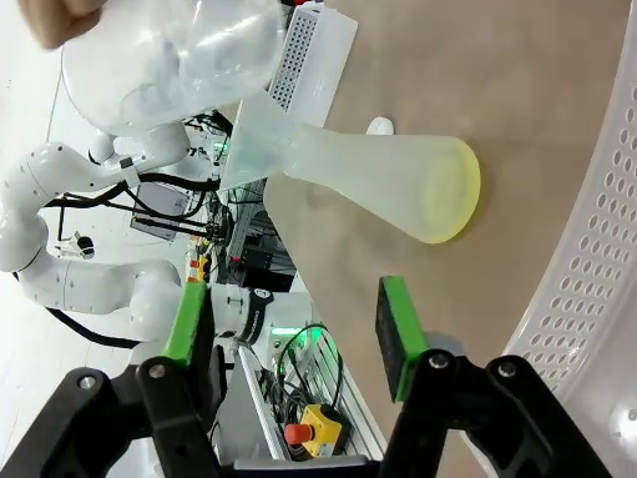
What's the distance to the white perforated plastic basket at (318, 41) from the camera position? Around 738 mm
